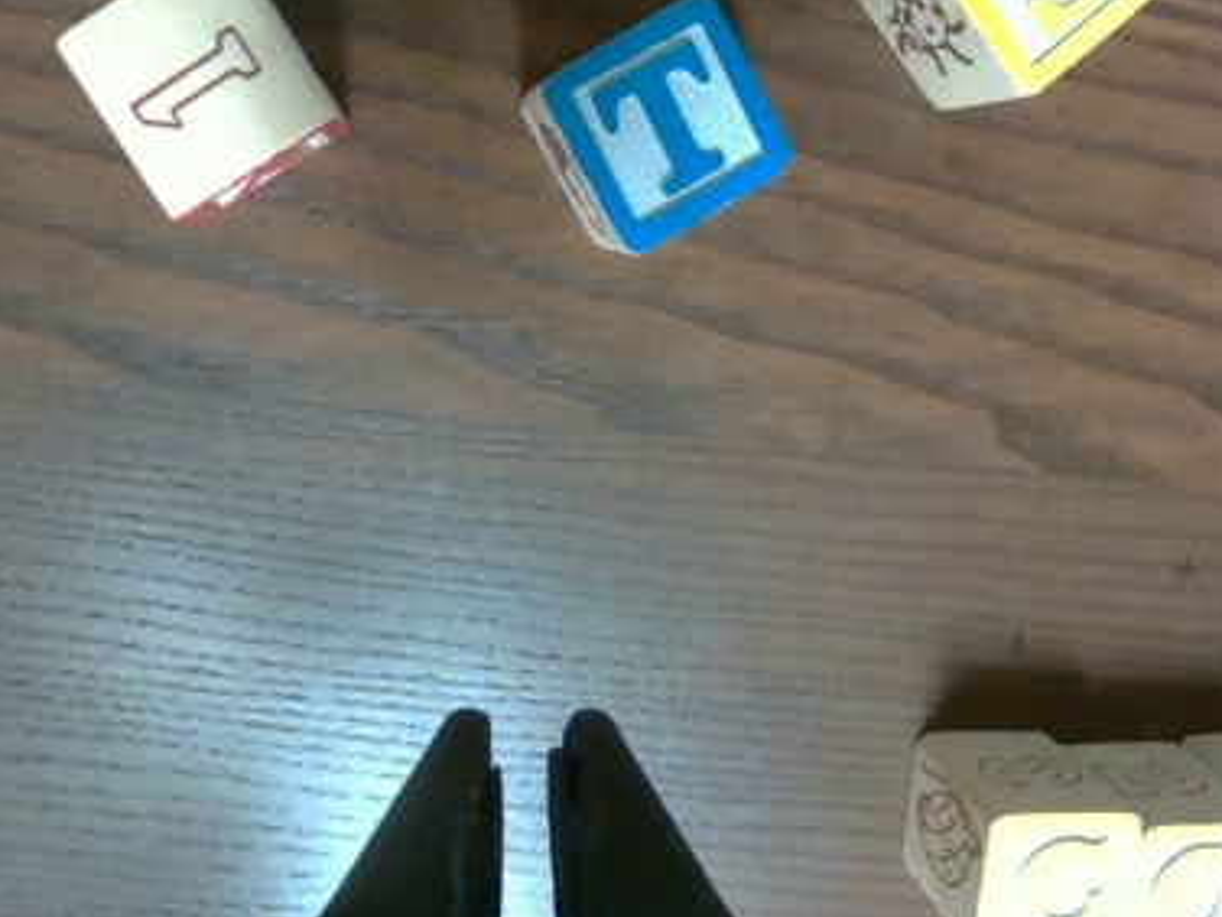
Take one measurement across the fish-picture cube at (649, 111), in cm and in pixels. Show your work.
True size: about 3.0 cm
Opposite edges: (610, 43), (709, 215)
Apparent size = sqrt((709 - 610)^2 + (215 - 43)^2) = 198 px
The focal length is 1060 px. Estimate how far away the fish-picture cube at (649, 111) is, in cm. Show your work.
Depth = focal length * true size / apparent size = 1060 * 3.0 / 198 = 16.1 cm
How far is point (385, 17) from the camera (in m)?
0.182
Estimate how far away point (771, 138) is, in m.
0.161
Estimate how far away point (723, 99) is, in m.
0.160
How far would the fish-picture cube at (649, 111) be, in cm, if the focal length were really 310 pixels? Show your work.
Depth = focal length * true size / apparent size = 310 * 3.0 / 198 = 4.7 cm
